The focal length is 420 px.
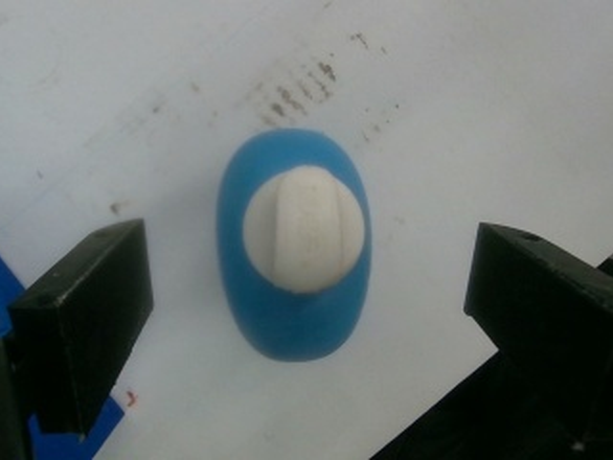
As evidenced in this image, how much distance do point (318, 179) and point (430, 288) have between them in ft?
0.759

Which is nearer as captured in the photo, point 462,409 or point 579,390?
point 579,390

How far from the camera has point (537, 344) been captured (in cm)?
8.6

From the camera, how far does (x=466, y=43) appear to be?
1.027ft

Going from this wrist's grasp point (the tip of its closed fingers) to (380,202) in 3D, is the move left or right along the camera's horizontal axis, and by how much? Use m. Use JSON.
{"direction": "right", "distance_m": 0.052}

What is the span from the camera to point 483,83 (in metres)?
0.315

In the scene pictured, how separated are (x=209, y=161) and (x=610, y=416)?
0.258m

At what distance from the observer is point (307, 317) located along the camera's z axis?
13.0 cm

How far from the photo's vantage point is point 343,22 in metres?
0.301

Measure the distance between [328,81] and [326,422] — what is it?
24.5 cm

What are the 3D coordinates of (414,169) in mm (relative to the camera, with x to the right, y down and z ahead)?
(77, -44, 308)

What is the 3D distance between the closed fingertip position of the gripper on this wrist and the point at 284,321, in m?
0.029

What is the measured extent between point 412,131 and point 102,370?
276mm

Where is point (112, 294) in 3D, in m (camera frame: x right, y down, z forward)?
(-0.040, 0.013, 0.082)

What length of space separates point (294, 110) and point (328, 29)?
64 millimetres

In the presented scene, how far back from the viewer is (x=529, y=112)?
0.320 m

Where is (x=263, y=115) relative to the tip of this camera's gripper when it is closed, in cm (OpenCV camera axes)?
(-3.1, -8.8, 18.1)

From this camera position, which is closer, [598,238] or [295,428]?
[295,428]

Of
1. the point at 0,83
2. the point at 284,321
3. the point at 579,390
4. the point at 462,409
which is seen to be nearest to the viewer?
the point at 579,390

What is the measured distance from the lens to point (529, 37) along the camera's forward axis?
0.319m

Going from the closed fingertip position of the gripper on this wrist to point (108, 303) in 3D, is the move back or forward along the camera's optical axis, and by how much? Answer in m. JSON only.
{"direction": "back", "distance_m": 0.032}

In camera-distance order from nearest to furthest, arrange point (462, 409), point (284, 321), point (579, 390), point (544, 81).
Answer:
point (579, 390), point (284, 321), point (544, 81), point (462, 409)

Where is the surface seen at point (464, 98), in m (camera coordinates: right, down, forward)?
(0.114, -0.096, 0.313)

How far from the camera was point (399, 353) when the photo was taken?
308mm

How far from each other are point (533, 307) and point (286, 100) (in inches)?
9.56

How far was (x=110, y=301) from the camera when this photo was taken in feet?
0.269

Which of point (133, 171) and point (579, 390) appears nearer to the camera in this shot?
point (579, 390)
